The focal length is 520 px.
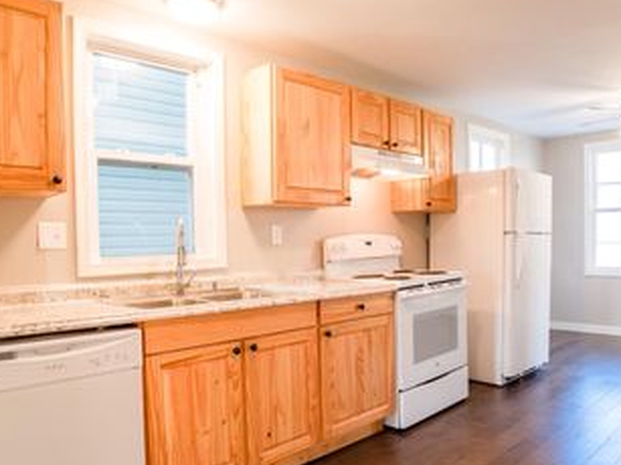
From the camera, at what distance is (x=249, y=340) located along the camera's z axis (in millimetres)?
2499

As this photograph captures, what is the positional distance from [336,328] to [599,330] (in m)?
4.47

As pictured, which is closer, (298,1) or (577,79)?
(298,1)

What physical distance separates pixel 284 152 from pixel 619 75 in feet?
8.93

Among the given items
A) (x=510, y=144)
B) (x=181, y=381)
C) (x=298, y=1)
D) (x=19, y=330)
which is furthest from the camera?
(x=510, y=144)

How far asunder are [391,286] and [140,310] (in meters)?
1.56

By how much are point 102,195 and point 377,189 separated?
84.8 inches

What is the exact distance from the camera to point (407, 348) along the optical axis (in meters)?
3.27

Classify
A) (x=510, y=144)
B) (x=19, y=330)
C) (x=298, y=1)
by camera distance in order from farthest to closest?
(x=510, y=144) > (x=298, y=1) > (x=19, y=330)

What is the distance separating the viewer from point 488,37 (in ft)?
10.5

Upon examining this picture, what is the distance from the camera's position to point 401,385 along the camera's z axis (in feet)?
10.5

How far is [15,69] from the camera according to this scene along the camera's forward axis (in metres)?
2.28

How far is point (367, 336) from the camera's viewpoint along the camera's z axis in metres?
3.07

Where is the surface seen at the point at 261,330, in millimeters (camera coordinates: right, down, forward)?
(-217, 481, 2549)

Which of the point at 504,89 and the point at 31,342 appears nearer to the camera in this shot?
the point at 31,342

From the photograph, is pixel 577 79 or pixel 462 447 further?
pixel 577 79

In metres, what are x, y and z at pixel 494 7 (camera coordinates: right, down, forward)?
(1.01, -1.21, 2.77)

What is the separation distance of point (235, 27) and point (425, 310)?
2111mm

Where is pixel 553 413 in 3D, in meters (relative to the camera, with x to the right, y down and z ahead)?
(1.67, 1.25, 3.31)

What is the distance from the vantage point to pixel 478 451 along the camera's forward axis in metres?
2.80

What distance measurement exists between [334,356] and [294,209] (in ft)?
3.81

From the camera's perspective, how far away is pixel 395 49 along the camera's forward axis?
3485 mm

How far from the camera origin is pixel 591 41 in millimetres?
3185
